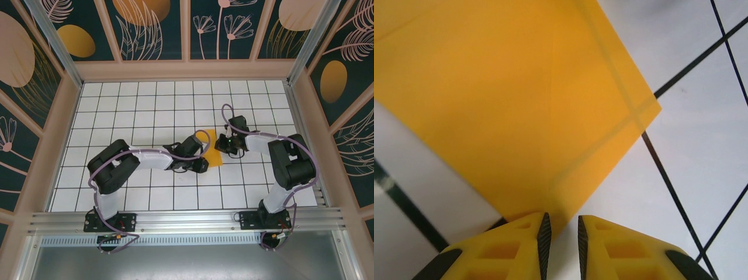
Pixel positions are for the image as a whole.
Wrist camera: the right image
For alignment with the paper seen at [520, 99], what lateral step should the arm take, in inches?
It comes to 0.7 in left.
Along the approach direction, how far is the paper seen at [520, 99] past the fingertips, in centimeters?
Something like 2.0 cm.
